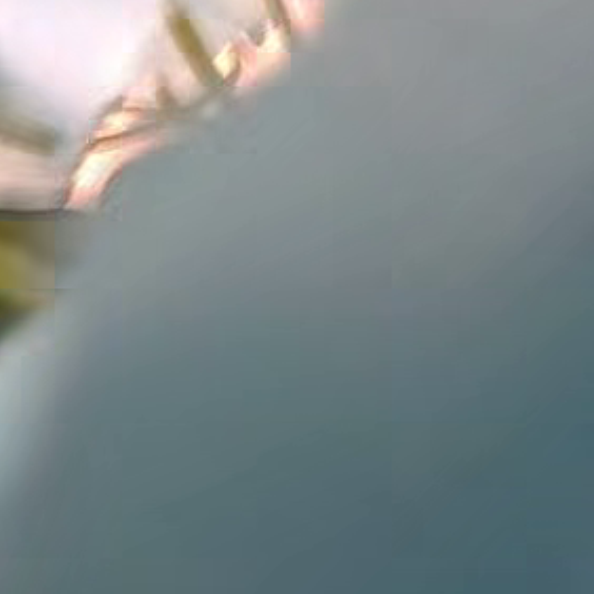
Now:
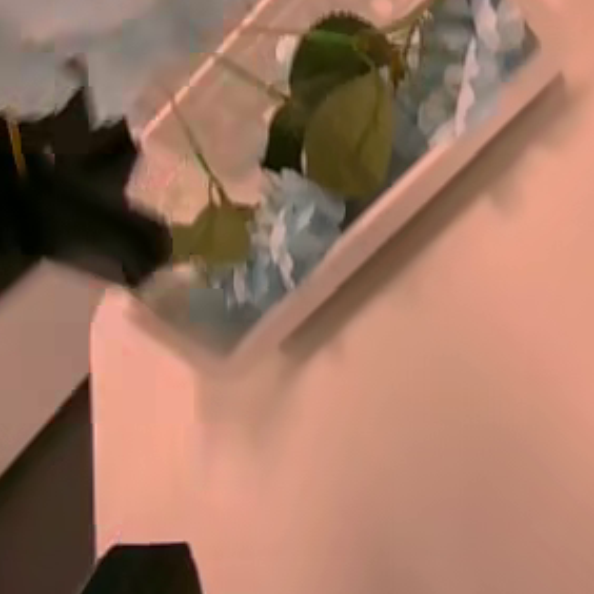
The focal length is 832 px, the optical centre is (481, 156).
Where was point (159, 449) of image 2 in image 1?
out of view
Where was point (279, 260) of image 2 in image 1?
out of view
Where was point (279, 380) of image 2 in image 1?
out of view
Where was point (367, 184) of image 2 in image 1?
out of view
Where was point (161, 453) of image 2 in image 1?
out of view
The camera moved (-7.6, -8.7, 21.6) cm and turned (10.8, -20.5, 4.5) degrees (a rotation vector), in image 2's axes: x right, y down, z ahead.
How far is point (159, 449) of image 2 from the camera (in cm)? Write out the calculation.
Same point in image 1: out of view, so can't triangulate
Depth by eye ≈ 68.1 cm
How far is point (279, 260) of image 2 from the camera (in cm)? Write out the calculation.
Same point in image 1: out of view, so can't triangulate
Depth by eye ≈ 59.1 cm
